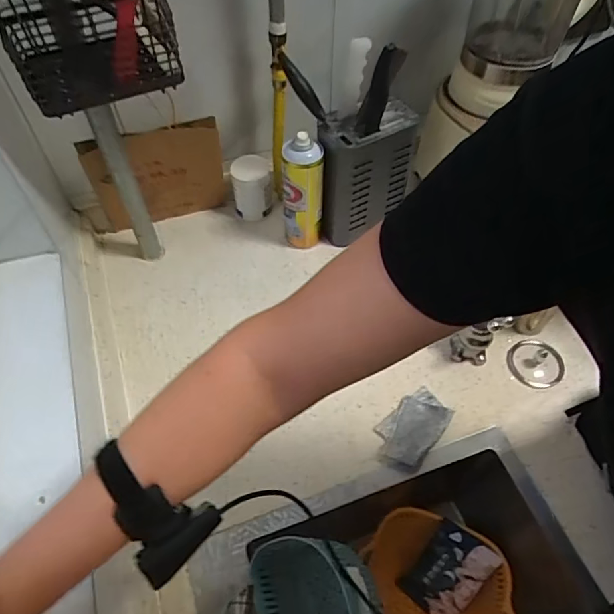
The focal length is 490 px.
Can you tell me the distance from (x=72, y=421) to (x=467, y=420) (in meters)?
0.500

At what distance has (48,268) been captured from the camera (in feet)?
2.104

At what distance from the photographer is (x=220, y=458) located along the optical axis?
36.6 cm

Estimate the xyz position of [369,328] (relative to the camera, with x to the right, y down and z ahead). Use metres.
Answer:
(0.041, 0.014, 0.323)

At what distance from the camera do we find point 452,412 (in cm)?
67.4

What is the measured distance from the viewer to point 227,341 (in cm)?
37.6

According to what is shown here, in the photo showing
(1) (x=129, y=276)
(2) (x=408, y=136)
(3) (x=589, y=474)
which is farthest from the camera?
(1) (x=129, y=276)

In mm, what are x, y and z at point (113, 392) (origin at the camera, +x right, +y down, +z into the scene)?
(-265, 117, 673)

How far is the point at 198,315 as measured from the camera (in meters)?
0.790

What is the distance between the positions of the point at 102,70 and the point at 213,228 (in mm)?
398

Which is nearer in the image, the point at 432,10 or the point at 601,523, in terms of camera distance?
the point at 601,523

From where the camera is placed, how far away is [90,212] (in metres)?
0.844

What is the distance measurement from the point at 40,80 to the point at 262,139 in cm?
43.7

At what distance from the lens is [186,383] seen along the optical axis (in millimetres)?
376

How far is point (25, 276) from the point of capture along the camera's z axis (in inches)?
25.20

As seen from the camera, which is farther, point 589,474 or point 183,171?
point 183,171

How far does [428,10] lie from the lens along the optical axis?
2.622 feet

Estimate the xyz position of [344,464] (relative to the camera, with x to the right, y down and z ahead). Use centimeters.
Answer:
(5.0, 20.9, 65.2)

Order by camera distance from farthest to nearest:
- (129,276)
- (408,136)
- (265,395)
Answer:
1. (129,276)
2. (408,136)
3. (265,395)

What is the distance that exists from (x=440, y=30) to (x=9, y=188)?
28.59 inches

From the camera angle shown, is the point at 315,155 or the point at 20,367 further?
the point at 315,155

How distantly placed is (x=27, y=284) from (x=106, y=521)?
0.403 m
